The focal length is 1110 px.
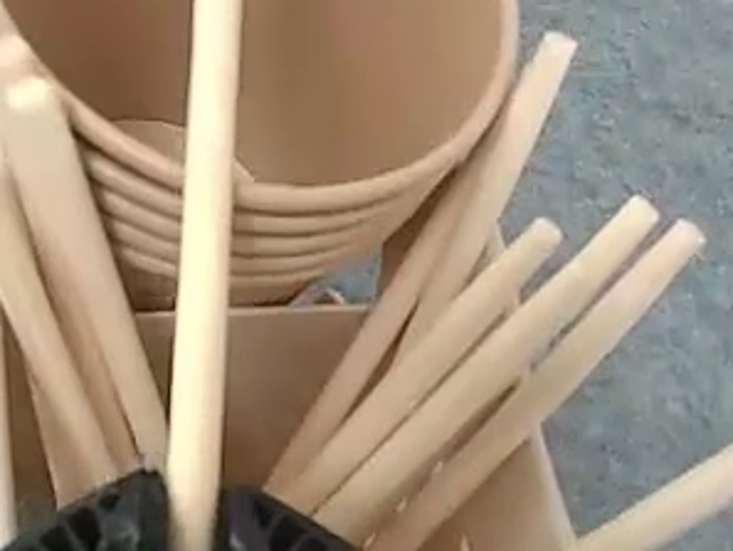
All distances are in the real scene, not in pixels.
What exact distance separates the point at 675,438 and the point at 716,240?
79 millimetres

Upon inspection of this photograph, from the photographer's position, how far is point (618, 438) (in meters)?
0.337

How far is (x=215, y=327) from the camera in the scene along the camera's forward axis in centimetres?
12.9

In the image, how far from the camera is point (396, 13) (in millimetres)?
181

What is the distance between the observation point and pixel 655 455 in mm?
338

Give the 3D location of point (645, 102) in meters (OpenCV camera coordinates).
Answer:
(0.099, -0.062, 0.409)

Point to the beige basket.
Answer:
(287, 366)

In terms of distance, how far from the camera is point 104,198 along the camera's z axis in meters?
0.145

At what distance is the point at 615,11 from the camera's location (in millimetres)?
428

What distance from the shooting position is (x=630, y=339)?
1.169 ft

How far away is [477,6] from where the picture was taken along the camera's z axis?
0.543 feet

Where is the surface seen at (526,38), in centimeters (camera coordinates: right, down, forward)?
(5.7, -8.5, 40.6)

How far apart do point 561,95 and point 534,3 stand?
0.136ft
